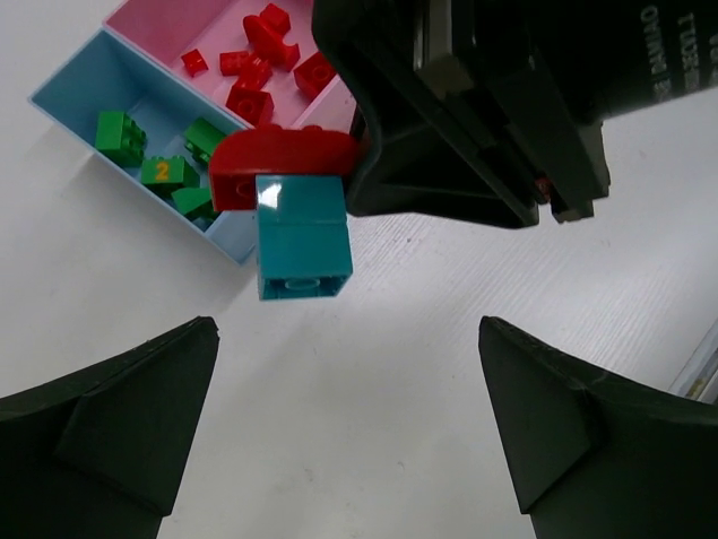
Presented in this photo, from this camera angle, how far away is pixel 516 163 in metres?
0.121

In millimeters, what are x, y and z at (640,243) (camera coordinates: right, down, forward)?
(220, -20, 342)

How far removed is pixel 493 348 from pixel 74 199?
0.367m

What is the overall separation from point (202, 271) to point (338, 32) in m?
0.295

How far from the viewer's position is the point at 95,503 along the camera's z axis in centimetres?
8.3

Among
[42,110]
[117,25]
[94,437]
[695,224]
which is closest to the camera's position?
[94,437]

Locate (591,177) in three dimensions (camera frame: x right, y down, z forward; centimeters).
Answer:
(5.7, -2.2, 10.8)

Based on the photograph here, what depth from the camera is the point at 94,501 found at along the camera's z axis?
0.082 metres

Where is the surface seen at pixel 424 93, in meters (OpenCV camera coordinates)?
(0.013, -0.035, 0.087)

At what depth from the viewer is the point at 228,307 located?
33.7 centimetres

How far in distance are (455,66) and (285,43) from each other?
1.204 ft

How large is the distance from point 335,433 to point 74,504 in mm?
252

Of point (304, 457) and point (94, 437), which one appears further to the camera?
point (304, 457)

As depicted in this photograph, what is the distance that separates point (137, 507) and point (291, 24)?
0.398 m

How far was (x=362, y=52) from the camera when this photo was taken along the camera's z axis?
7.9 centimetres

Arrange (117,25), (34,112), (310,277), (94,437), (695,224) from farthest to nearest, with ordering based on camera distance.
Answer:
(34,112) → (695,224) → (117,25) → (310,277) → (94,437)

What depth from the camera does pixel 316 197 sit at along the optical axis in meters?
0.161

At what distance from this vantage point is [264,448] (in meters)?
0.313

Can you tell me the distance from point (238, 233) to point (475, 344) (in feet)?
0.619

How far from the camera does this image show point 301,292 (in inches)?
6.29

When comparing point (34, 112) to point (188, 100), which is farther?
point (34, 112)

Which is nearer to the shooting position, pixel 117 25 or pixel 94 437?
pixel 94 437

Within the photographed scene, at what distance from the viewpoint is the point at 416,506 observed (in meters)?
0.302
